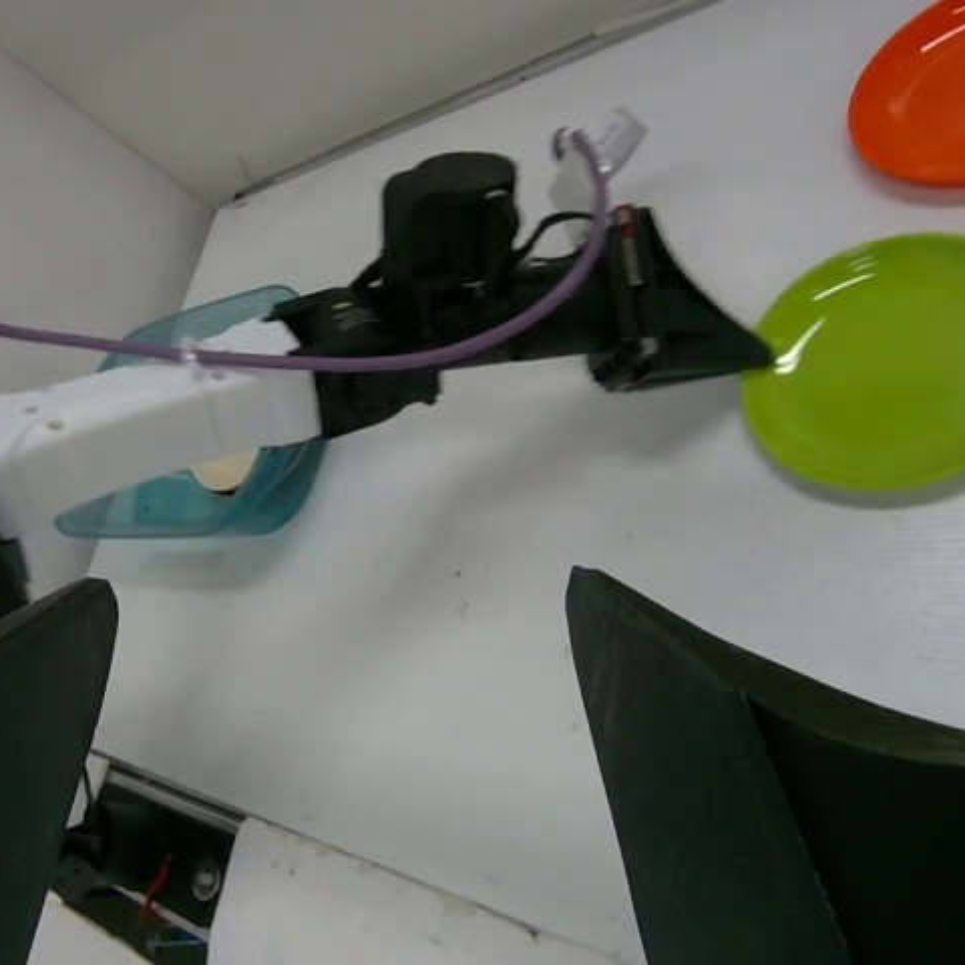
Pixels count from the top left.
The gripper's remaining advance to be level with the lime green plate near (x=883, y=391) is 0.236m.
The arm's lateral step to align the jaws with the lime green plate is 0.290m to the right.
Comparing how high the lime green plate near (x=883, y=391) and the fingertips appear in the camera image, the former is higher.
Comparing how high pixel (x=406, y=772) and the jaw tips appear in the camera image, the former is lower.
